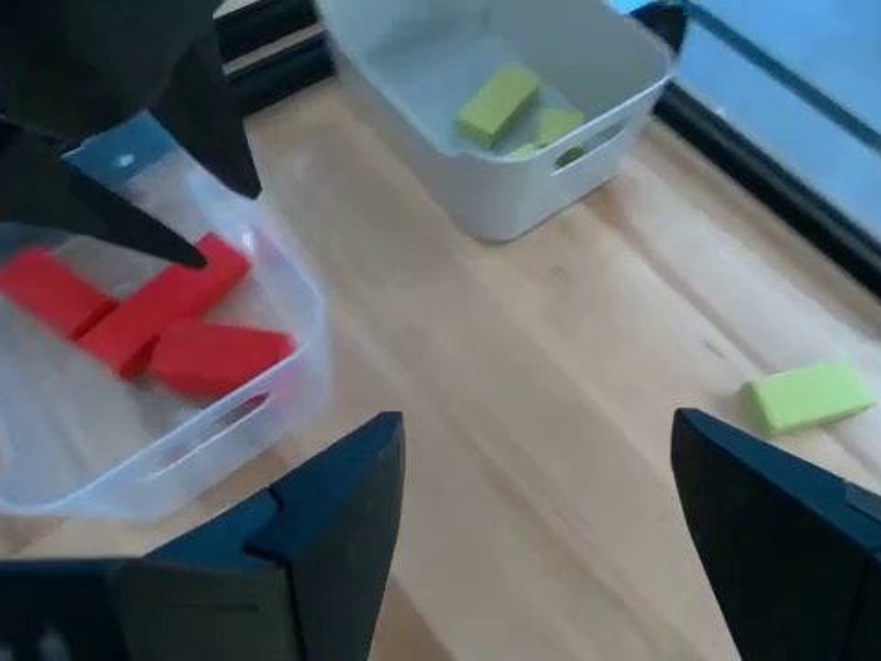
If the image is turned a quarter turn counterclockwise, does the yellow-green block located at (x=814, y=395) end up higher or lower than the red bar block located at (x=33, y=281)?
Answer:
Higher.
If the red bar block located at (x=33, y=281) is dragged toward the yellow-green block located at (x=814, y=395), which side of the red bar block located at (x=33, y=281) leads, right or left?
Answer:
Right.
